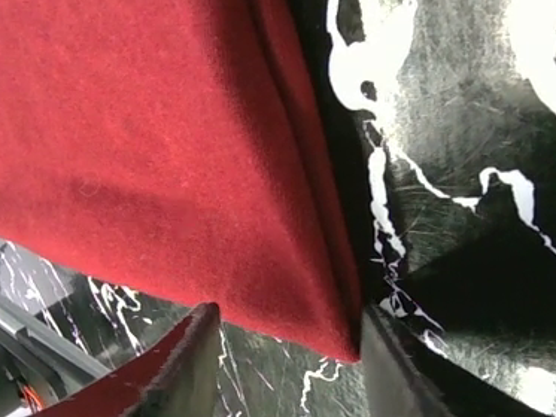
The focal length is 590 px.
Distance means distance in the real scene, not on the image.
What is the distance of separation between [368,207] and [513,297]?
3.7 centimetres

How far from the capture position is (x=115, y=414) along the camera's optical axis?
8.0 cm

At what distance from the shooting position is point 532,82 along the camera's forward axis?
0.095m

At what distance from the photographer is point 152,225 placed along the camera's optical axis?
184 millimetres

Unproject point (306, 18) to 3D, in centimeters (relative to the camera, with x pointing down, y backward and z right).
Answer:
(-3.9, -12.3, 0.6)

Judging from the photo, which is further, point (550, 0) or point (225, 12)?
point (225, 12)

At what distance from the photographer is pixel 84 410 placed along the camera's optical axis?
0.082m

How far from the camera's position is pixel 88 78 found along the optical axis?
0.173 metres

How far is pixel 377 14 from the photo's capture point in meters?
0.111

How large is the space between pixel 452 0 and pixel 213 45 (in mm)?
51

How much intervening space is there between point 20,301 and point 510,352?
1.221 ft

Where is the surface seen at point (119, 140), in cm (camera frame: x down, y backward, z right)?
(-2.0, -17.6, -4.7)

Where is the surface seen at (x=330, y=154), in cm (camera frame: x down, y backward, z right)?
(-1.2, -13.5, 1.2)

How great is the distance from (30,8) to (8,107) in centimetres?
6.0

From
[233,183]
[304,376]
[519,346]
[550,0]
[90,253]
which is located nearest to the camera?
[550,0]

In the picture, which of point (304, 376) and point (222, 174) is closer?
point (222, 174)

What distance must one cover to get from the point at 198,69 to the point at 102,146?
0.218 feet

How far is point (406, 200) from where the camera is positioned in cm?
12.5

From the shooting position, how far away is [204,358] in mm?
121

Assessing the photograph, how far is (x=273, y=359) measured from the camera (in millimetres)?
197

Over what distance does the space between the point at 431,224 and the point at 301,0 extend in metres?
0.054

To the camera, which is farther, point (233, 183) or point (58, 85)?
point (58, 85)

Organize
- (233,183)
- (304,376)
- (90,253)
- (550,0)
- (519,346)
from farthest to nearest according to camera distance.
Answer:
(90,253) → (304,376) → (233,183) → (519,346) → (550,0)
